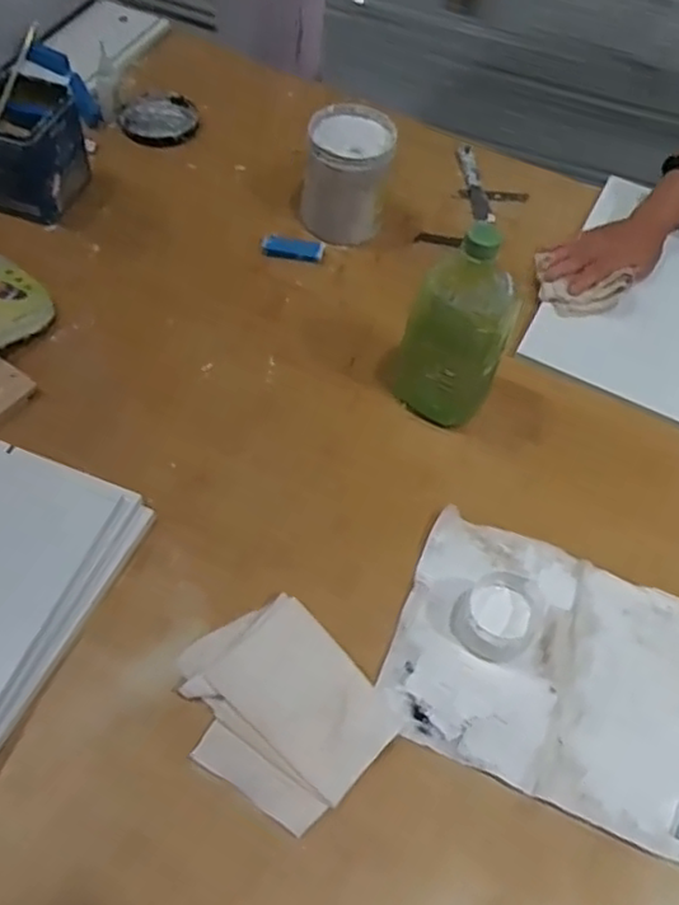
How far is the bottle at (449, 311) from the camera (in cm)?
68.4
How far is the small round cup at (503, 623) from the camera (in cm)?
62.7
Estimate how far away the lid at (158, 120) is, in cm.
99.1
